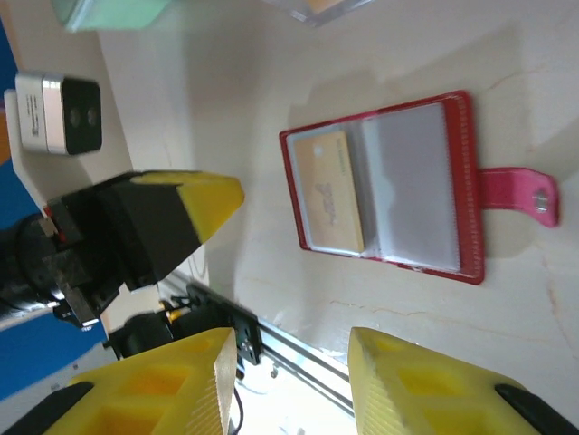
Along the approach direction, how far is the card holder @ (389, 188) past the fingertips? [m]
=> 0.140m
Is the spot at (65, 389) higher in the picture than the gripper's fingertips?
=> no
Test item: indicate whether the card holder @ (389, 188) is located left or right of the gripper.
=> right
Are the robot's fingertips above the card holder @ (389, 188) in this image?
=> no
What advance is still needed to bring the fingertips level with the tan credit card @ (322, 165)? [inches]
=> 7.0in
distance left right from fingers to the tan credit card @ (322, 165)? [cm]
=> 2.2cm right
